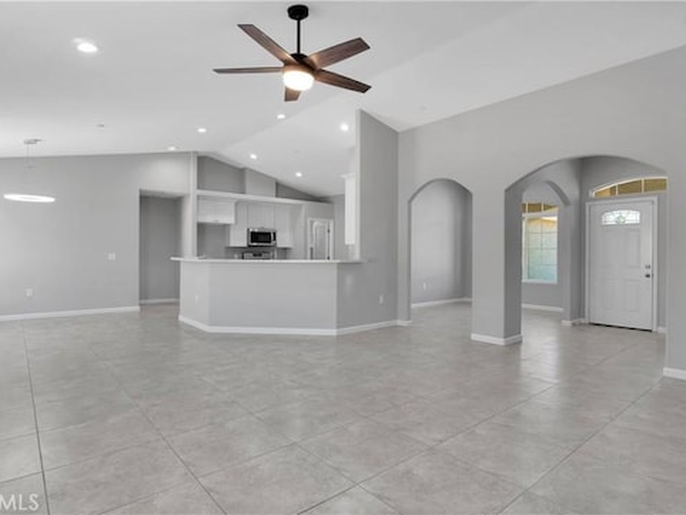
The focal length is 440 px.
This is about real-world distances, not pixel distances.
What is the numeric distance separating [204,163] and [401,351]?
271 inches

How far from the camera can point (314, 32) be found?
391 centimetres

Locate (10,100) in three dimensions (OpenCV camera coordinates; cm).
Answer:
(-348, -165, 483)

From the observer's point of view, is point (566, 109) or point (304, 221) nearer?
point (566, 109)

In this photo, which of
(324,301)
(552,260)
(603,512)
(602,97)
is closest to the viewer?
(603,512)

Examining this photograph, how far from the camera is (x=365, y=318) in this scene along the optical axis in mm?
6502

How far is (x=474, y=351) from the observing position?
5.06 metres

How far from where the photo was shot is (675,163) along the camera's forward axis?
3925 mm

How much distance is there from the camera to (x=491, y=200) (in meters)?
5.51

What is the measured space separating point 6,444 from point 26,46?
9.72 feet

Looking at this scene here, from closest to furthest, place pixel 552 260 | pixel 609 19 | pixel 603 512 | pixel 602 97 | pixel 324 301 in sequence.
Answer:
pixel 603 512 → pixel 609 19 → pixel 602 97 → pixel 324 301 → pixel 552 260

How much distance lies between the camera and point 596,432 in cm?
275

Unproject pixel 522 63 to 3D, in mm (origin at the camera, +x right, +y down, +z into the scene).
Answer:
(1878, -2020, 4485)

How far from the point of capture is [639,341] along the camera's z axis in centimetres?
549

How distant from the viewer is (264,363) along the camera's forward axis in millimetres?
4618

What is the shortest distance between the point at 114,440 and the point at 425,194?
7.64 m

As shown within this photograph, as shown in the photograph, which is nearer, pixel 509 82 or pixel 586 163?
pixel 509 82

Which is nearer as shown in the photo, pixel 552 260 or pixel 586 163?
pixel 586 163

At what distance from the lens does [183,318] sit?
7402 mm

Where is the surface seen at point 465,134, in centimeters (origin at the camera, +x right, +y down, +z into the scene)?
(165, -164, 580)

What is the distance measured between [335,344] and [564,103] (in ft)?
12.6

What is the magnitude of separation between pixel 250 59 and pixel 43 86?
2.06 metres

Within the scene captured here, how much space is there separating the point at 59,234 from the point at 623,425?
877 centimetres
